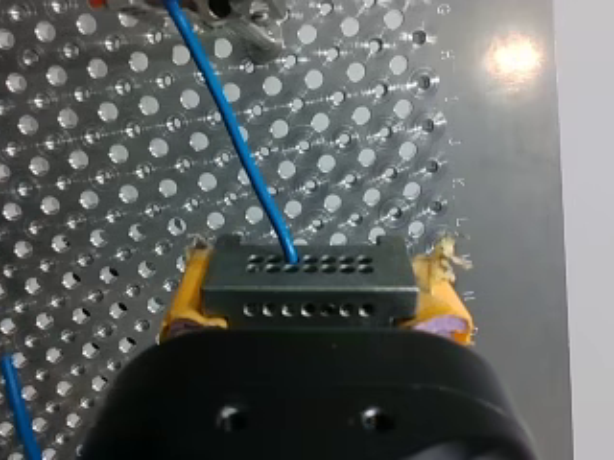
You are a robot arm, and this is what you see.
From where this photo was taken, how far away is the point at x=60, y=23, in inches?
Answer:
Close to 10.9 in.
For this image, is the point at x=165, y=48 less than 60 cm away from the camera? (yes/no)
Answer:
Yes.
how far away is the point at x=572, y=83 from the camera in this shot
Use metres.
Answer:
Its depth is about 0.310 m.
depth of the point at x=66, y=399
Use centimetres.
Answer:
About 32.1 cm.
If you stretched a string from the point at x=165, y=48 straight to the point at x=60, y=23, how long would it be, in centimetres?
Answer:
My estimate is 4.9 cm.
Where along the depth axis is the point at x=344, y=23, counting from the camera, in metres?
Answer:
Its depth is about 0.295 m.
